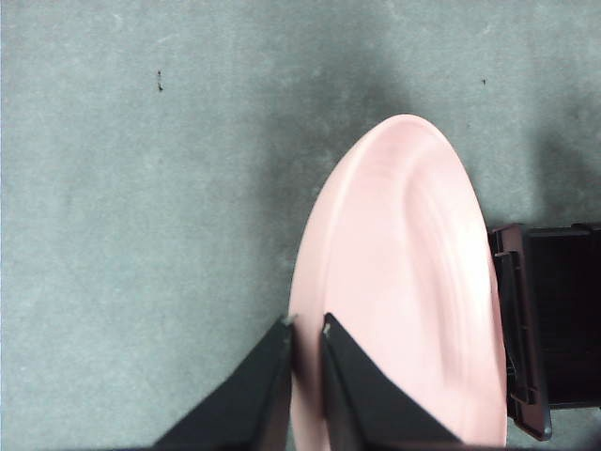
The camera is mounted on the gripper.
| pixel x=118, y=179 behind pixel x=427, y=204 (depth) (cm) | 6 |
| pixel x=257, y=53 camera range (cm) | 31 |
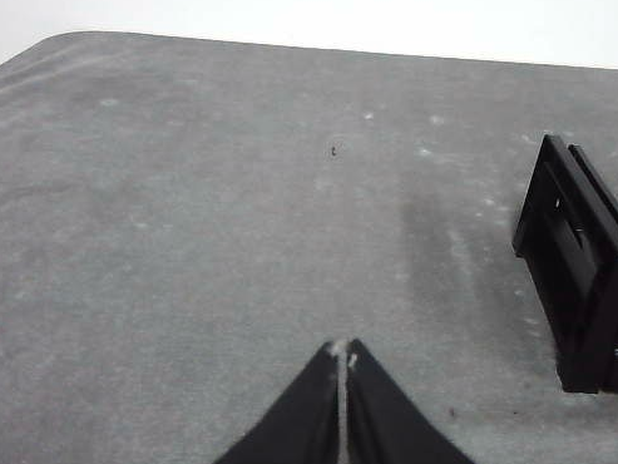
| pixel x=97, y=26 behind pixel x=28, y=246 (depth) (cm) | 36 |
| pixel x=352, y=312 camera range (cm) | 30 |
